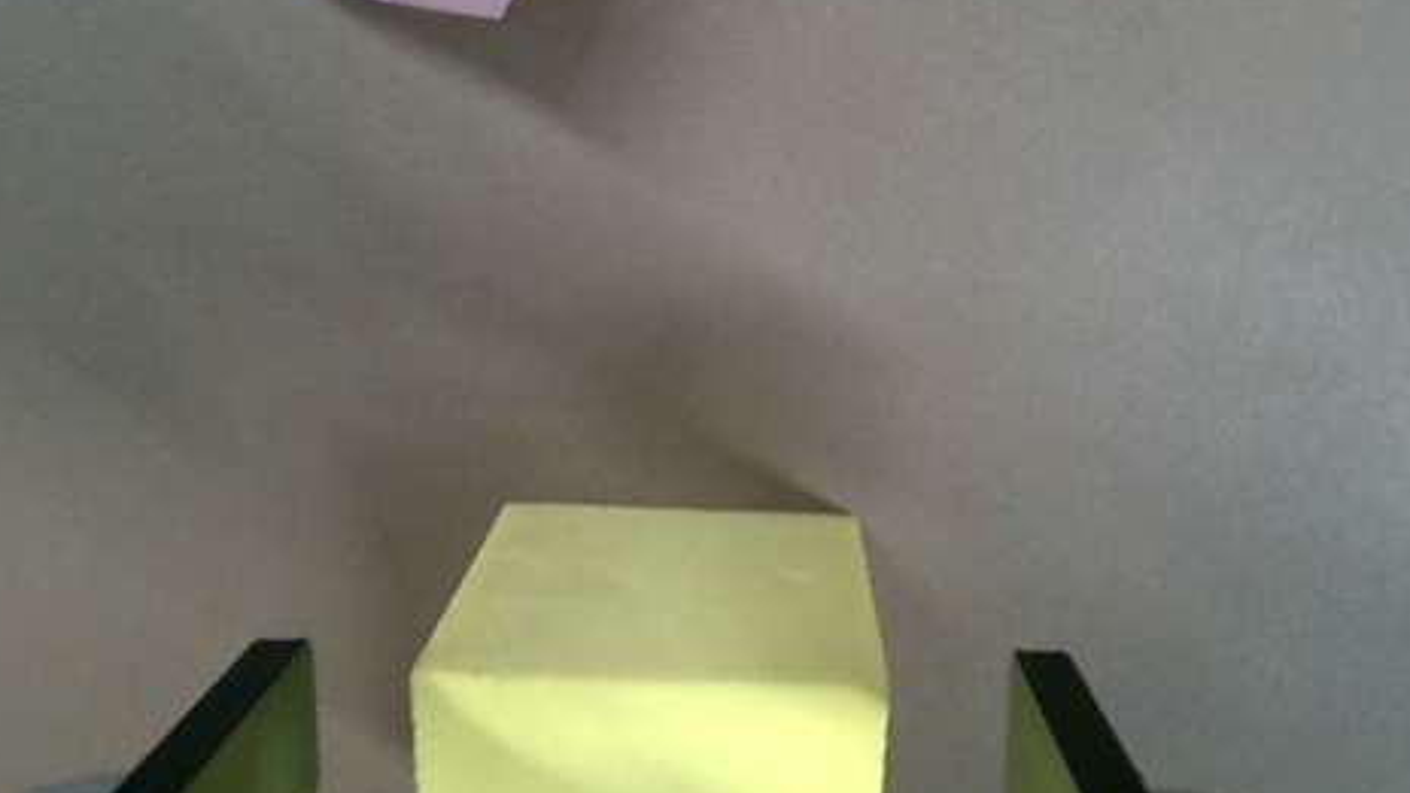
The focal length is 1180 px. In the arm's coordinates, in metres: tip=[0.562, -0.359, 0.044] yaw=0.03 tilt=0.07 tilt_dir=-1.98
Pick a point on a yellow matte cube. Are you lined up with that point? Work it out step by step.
Yellow matte cube: at (651, 748)
Where the gripper would land: (664, 707)
Offset right in the image: about -0.001 m
Offset up in the image: about 0.000 m
Image right, in the arm's axes = (cos(yaw), sin(yaw)) = (cos(0.03), sin(0.03)) = (1.000, 0.030)
Image up, in the arm's axes = (-sin(yaw), cos(yaw)) = (-0.030, 1.000)
Move = offset right * image right + offset up * image up = -0.001 * (1.000, 0.030) + 0.000 * (-0.030, 1.000) = (-0.001, 0.000) m
Target = tip + move = (0.562, -0.359) + (-0.001, 0.000) = (0.561, -0.359) m
Distance to move = sqrt((-0.001)^2 + 0.000^2) = 0.001 m
Lined up (within 0.02 m)? 0.001 < 0.02, so yes
